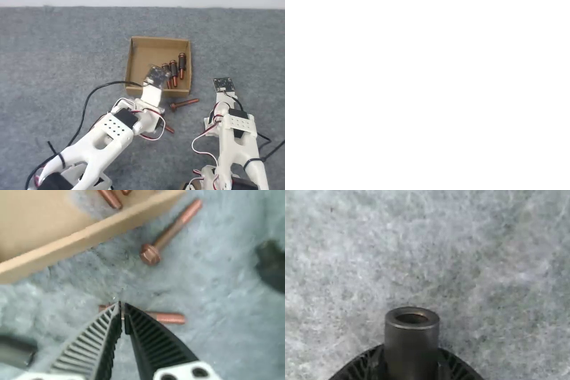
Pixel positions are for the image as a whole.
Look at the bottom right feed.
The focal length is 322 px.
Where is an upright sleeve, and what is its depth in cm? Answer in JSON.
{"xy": [412, 336], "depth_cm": 10.6}
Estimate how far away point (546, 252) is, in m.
0.12
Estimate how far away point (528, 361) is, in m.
0.13
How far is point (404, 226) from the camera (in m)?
0.12
